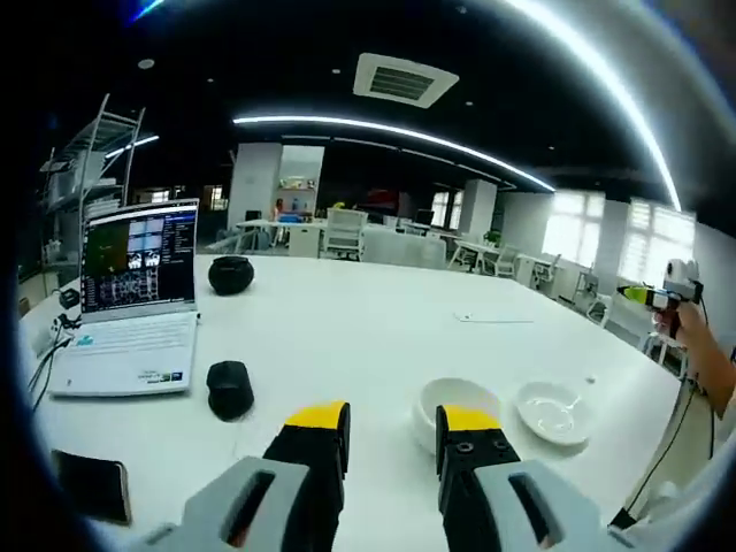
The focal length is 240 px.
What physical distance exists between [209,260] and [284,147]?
3578mm

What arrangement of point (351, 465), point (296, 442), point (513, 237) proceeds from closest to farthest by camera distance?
point (296, 442)
point (351, 465)
point (513, 237)

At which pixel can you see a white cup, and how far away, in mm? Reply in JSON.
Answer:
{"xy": [452, 399], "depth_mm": 265}

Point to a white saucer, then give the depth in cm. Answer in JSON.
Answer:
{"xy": [553, 412], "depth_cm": 27.9}

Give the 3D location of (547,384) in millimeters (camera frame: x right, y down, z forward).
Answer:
(285, 163, 333)

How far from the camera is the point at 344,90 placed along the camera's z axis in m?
2.16

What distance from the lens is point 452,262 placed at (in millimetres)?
4728

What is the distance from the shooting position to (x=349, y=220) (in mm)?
2988

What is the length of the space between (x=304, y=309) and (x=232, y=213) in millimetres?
5368

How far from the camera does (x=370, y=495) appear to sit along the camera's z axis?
16.9cm

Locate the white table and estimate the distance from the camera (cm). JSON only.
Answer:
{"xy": [368, 334], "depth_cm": 48.8}

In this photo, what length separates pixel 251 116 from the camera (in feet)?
8.82

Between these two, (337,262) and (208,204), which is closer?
(337,262)

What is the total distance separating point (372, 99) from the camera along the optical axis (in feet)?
7.84

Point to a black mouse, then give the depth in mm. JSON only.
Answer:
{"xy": [230, 389], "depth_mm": 229}

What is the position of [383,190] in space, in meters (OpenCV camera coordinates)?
(-0.043, -2.336, 5.255)

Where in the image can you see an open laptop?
[124, 293]

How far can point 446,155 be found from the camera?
4473 mm

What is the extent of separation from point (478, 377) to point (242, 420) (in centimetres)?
37.0

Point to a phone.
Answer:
(92,488)

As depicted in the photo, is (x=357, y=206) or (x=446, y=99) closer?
(x=446, y=99)

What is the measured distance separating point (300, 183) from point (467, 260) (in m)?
3.39

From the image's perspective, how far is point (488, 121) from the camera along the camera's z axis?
2.42 m
